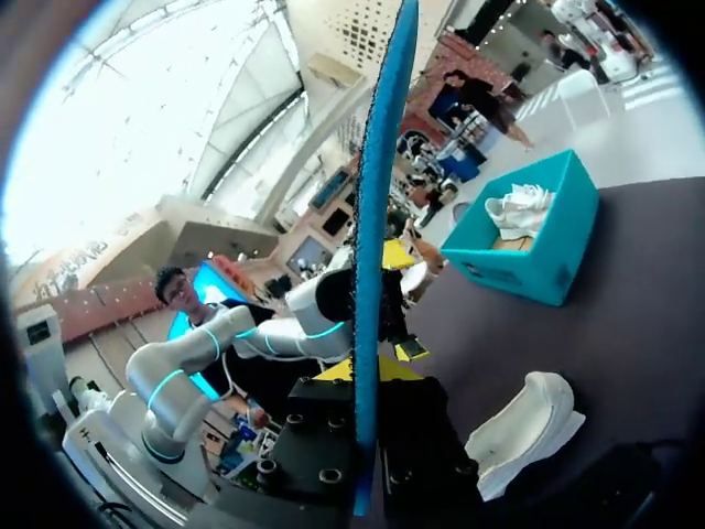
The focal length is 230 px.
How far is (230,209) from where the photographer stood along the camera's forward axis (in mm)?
6547

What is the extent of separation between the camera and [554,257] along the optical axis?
29.6 cm

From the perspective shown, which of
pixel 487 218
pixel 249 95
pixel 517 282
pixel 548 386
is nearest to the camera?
pixel 548 386

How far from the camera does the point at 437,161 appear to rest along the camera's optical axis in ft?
14.08

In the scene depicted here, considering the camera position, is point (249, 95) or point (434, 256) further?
point (249, 95)

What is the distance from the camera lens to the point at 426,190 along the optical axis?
4.92 m

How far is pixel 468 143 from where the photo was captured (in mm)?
4116

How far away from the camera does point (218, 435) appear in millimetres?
1424

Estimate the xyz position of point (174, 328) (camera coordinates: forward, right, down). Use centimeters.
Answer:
(130.7, -153.2, 45.8)

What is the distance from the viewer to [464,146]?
417.0 cm

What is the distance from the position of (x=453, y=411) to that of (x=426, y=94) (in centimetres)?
704.7

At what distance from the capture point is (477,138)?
5.15 m

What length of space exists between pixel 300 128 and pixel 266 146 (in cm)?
127.3

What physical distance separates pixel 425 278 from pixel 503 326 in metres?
1.73

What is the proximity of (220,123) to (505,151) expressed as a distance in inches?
272.68

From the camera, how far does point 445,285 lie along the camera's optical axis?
0.79 m

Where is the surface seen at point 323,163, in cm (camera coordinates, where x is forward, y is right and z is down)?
(710.8, -153.2, -359.9)

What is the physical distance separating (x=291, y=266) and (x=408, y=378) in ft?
25.31

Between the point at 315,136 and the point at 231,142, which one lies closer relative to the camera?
the point at 231,142

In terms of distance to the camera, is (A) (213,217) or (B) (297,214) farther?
(B) (297,214)

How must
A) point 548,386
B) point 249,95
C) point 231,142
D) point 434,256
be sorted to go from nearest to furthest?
1. point 548,386
2. point 434,256
3. point 249,95
4. point 231,142

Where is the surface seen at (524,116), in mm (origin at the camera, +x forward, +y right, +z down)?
(3431, 3491, -3461)

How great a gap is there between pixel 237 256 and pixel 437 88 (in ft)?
25.68
